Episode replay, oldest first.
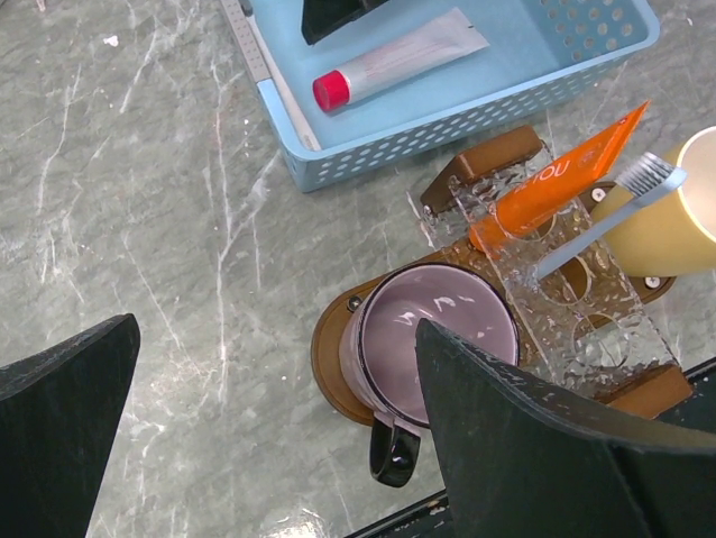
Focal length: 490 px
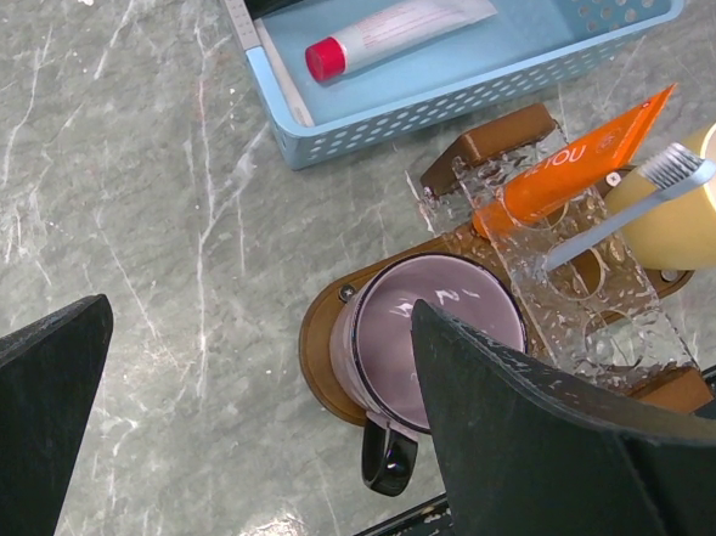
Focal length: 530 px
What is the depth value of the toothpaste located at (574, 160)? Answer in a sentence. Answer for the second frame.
It's roughly 25.6 cm from the lens.
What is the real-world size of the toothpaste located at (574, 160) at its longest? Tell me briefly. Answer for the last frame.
Best guess, 10.6 cm.
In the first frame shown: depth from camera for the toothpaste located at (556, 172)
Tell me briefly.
Close to 26.1 cm.
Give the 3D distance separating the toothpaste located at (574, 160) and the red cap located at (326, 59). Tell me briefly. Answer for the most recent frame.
Just about 19.2 cm.
